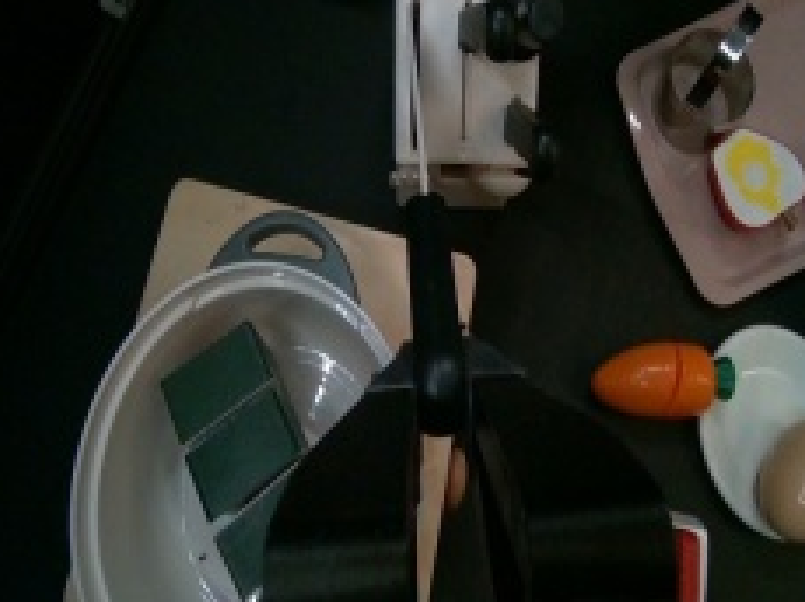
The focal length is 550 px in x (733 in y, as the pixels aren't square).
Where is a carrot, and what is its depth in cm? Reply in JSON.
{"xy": [663, 379], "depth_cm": 31.4}
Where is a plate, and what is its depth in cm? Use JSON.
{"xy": [782, 379], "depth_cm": 33.9}
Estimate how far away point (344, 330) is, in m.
0.202
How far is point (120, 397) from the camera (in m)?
0.186
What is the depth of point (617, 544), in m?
0.071
